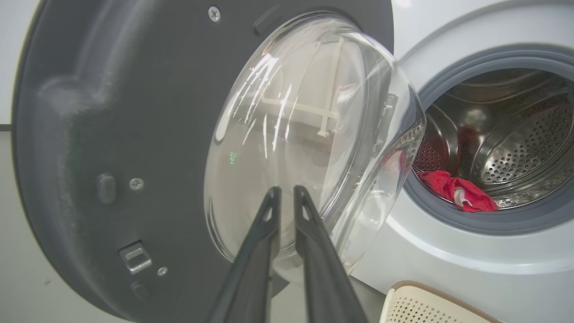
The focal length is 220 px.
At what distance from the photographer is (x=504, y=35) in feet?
1.04

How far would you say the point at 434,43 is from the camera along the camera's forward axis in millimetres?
371

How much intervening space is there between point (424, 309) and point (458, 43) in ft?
1.92

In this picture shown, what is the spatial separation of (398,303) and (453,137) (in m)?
0.53

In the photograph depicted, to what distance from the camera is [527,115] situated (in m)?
0.56

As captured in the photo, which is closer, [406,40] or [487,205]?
[406,40]

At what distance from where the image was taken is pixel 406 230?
0.52 m

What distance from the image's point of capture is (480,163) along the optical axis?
0.67 meters

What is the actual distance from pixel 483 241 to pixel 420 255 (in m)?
0.13

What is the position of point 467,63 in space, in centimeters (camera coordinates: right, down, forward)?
(30.7, -16.2, 35.9)

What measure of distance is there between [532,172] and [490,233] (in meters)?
0.32

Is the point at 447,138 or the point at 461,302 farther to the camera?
the point at 447,138

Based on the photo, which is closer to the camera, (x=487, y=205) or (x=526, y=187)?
(x=487, y=205)

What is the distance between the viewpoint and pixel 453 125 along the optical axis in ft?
2.25

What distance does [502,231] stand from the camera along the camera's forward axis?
16.08 inches

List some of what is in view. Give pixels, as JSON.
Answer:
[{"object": "clear glass bowl", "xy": [314, 134]}, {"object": "washing machine door", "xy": [112, 134]}]

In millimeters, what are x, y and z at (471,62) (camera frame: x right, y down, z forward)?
(312, -162, 355)

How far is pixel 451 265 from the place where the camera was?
47.3cm
